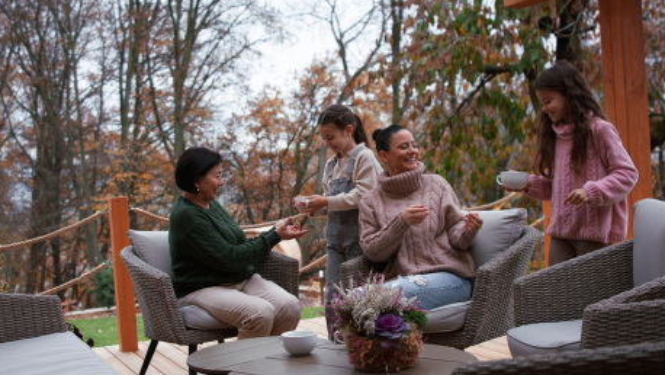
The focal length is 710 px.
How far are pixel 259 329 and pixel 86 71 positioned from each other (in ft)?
30.0

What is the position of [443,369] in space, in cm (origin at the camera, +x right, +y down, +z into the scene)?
(32, 52, 202)

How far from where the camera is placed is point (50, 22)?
11.0m

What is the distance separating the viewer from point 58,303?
294 cm

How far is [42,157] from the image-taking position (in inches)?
436

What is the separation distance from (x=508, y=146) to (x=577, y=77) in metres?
5.00

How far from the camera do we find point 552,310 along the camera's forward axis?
2674 millimetres

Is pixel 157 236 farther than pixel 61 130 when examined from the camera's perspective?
No

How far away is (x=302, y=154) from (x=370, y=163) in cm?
828

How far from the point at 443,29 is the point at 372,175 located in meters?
4.02

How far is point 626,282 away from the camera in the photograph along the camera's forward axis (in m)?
2.73

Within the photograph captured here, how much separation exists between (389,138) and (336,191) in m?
0.45

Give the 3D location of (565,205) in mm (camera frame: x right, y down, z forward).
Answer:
(967, 76, 2965)

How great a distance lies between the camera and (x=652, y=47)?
29.9ft

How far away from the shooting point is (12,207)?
1074cm

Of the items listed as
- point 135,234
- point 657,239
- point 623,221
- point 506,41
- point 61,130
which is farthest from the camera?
point 61,130

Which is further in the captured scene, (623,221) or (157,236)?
(157,236)

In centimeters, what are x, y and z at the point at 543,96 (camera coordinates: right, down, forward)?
(88, -38, 298)

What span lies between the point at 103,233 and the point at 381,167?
8.87 m

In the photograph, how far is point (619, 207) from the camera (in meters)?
2.94

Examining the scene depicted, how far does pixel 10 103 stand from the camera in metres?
10.9

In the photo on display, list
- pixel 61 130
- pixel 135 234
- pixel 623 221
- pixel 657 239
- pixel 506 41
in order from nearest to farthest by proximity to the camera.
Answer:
pixel 657 239 → pixel 623 221 → pixel 135 234 → pixel 506 41 → pixel 61 130

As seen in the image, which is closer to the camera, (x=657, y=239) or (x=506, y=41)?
(x=657, y=239)
